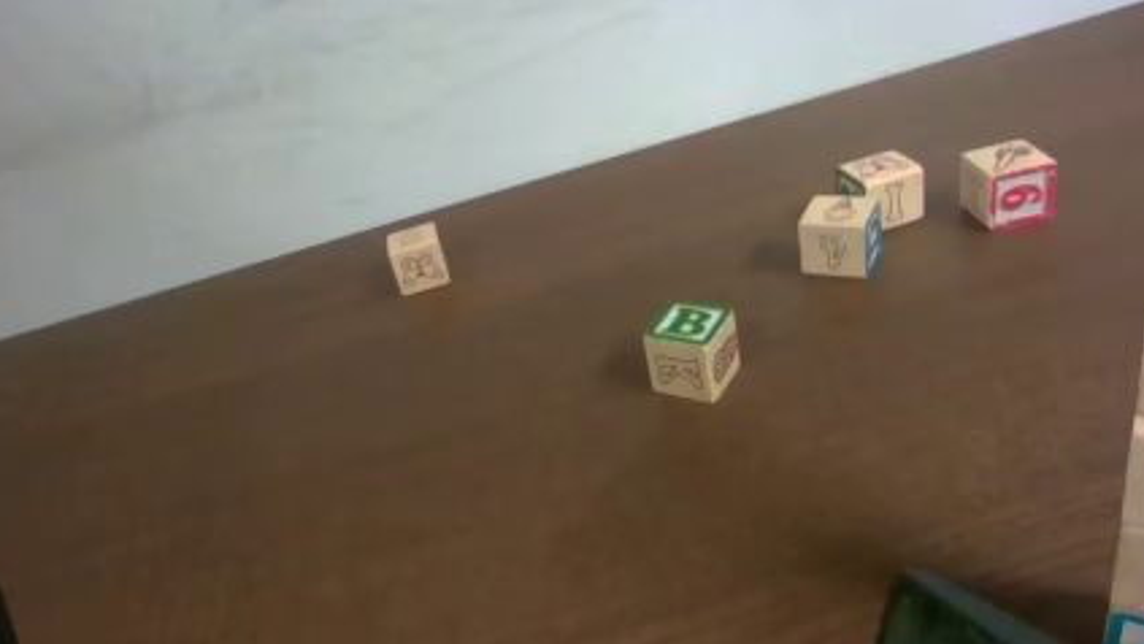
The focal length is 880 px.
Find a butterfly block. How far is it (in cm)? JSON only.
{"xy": [688, 339], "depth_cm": 37.0}
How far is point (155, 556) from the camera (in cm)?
39.3
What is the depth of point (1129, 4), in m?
0.614
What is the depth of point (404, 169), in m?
0.617
